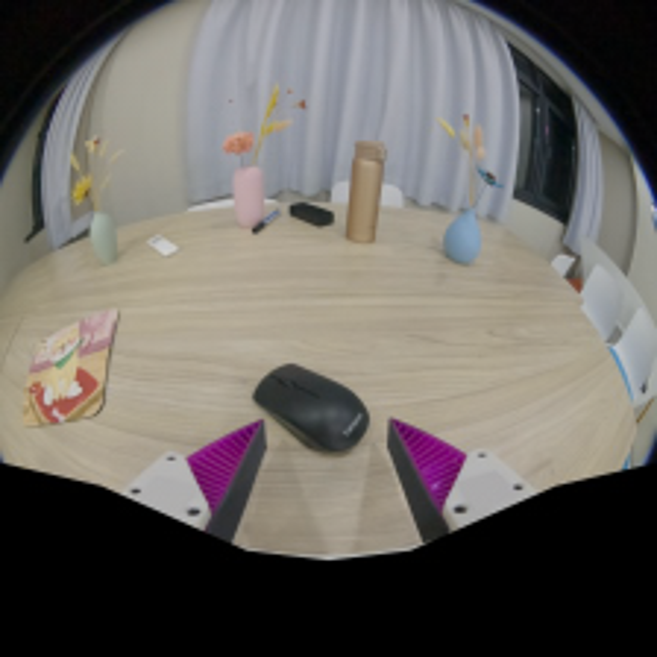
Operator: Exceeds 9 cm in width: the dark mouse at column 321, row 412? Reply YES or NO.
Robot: NO
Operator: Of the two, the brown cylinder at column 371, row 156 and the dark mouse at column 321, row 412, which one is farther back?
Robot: I'd go with the brown cylinder.
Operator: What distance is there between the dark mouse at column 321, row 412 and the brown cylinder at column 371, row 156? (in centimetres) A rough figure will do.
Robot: It's about 44 cm.
